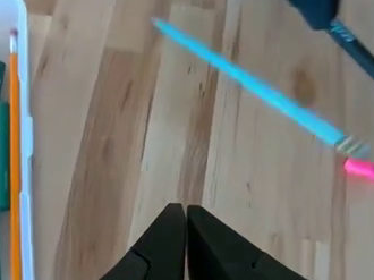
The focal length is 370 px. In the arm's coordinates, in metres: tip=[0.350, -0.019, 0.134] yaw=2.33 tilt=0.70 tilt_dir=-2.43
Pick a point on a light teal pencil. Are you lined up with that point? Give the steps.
Light teal pencil: at (249, 81)
Spot straight below the gripper: (164, 262)
Gap right in the picture ≈ 0.065 m
Gap up in the picture ≈ 0.129 m
Picture right, in the arm's axes = (cos(yaw), sin(yaw)) = (cos(2.33), sin(2.33)) = (-0.688, 0.725)
Picture up, in the arm's axes = (-sin(yaw), cos(yaw)) = (-0.725, -0.688)
Move = gap right · picture right + gap up · picture up = 0.065 · (-0.688, 0.725) + 0.129 · (-0.725, -0.688) = (-0.138, -0.042) m
New position = tip + move = (0.350, -0.019) + (-0.138, -0.042) = (0.212, -0.061) m
Length of the move = √((-0.138)² + (-0.042)²) = 0.144 m
Lined up (within 0.02 m)? 0.144 ≥ 0.02, so no
